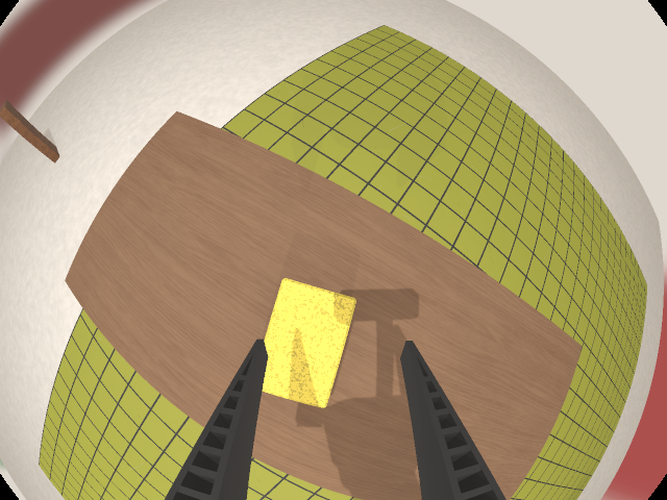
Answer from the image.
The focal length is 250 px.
Which is more near to the fingers, the spot at pixel <157, 219> or the sponge seen at <305, 342>?

It's the sponge seen at <305, 342> that's closer.

In the image from the wrist camera, what shift lines the gripper up on the spot at pixel <313, 354>? Round it.

The move is 0.02 m to the left and 0.05 m down.

Along the tool's pointing axis, how far past the tip is the spot at pixel <408, 114>? Round it.

Roughly 0.25 m.

Relative to the gripper's current aim, how far over and up or down is the spot at pixel <408, 114>? Round it.

Shift 0.10 m to the right and 0.13 m up.

How far ahead, along the approach direction, is the spot at pixel <313, 354> from the gripper fingers? Round it.

0.04 m more.

